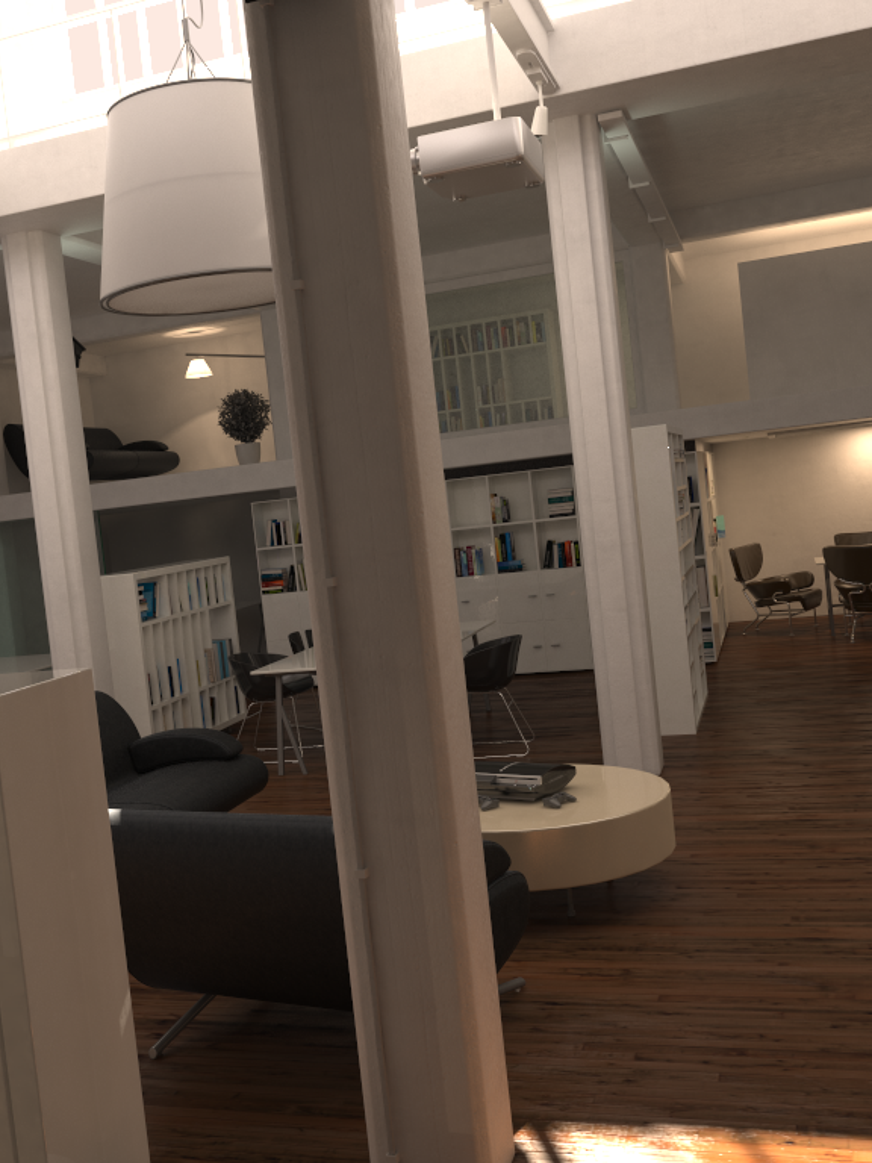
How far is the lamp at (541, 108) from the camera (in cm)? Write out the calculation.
Edges: (542, 81), (537, 138)
Actual size ≈ 37.9 cm
Apparent size = √((542 − 537)² + (138 − 81)²) = 57 px
Focal length ≈ 1340 px
Distance = focal length × actual size ÷ apparent size = 1340 × 37.9 ÷ 57 = 891.0 cm
